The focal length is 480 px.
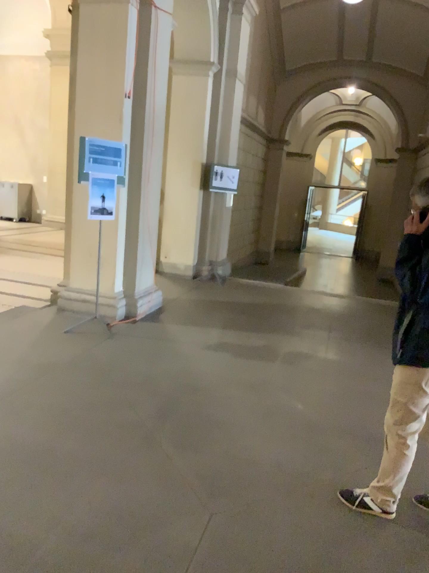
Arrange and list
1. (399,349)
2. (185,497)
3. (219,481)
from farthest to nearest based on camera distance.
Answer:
(219,481) > (185,497) > (399,349)

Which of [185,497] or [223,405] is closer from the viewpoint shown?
[185,497]

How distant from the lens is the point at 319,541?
217cm

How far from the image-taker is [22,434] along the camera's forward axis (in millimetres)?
2807

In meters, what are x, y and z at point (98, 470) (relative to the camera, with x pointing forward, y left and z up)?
(2.53, 0.62, -0.98)

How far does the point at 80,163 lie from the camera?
431 cm

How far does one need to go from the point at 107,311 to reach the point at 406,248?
11.4 ft

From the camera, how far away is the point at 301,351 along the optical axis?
4.66 m

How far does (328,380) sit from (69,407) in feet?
6.89

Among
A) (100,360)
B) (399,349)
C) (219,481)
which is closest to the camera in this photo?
(399,349)

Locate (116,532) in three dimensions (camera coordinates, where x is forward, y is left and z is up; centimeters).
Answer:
(211, 44, -109)

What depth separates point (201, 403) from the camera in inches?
134

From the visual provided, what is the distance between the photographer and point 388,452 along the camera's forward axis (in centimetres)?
228

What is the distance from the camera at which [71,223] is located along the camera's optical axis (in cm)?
462

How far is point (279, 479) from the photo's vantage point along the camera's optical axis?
8.57 ft

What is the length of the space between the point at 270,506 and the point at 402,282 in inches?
49.8

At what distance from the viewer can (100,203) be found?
14.6 feet

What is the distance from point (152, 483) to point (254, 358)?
82.3 inches

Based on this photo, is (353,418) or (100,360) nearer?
(353,418)

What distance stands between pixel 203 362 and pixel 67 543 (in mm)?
2262

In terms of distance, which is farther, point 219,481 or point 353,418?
point 353,418

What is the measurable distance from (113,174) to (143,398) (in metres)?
2.20

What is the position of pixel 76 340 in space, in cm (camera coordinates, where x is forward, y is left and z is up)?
(438, 127, -50)
